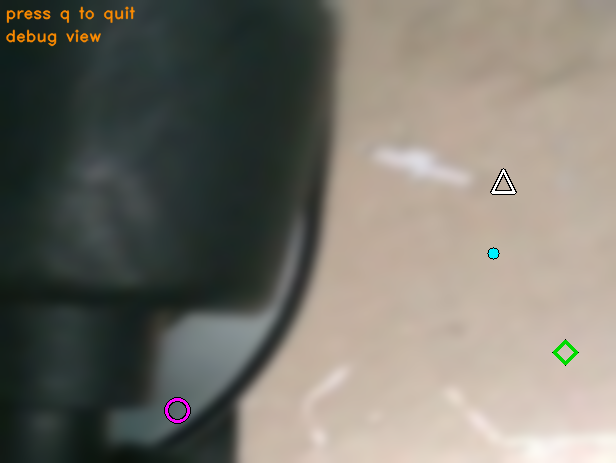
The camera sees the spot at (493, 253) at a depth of 293 mm.
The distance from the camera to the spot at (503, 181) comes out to 295 mm.
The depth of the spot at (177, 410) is 133 mm.
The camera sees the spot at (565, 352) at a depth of 294 mm.
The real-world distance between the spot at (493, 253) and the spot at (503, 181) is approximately 23 mm.
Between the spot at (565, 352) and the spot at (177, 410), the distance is 191 mm.
